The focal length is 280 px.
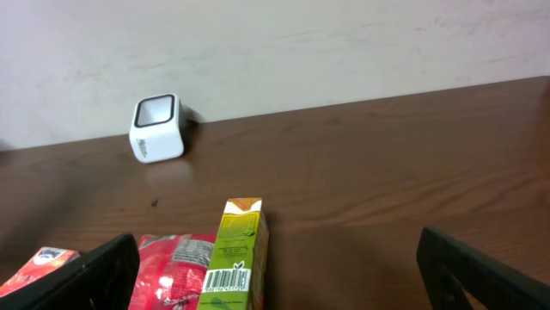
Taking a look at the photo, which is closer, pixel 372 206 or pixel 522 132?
pixel 372 206

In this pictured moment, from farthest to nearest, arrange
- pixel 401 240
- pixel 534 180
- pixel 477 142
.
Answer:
pixel 477 142, pixel 534 180, pixel 401 240

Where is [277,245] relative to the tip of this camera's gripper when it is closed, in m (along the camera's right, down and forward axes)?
(0.005, 0.066, 0.212)

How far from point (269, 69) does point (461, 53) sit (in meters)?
0.384

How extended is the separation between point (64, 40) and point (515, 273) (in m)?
0.714

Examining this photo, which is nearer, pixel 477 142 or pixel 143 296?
pixel 143 296

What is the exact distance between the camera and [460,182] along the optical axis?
34.6 cm

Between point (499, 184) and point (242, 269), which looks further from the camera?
point (499, 184)

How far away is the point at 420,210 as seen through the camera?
31.8 centimetres

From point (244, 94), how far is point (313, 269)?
1.361 feet

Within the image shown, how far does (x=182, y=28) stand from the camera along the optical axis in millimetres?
532

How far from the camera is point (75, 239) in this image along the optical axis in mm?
365

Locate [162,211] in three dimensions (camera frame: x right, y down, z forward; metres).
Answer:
(-0.153, 0.080, 0.388)

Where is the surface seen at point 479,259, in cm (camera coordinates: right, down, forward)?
(5.2, 2.6, 6.9)

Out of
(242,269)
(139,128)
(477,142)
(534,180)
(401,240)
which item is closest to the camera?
(242,269)

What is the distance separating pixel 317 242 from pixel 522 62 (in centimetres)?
59.5

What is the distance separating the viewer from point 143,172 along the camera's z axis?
48.7cm

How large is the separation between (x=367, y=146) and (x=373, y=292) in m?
0.251

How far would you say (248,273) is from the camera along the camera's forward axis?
0.217 m

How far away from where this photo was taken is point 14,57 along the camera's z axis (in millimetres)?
560

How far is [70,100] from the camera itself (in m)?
0.607

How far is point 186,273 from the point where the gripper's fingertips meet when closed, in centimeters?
18.8

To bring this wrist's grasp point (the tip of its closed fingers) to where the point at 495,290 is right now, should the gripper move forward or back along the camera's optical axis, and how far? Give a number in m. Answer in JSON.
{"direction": "back", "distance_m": 0.032}

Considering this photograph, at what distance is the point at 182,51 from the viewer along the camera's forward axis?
552mm

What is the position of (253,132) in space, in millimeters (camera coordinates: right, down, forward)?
(-37, -43, 554)

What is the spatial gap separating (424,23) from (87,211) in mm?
664

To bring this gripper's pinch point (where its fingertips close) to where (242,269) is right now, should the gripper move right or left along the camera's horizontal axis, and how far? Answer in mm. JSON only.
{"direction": "left", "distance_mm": 23}
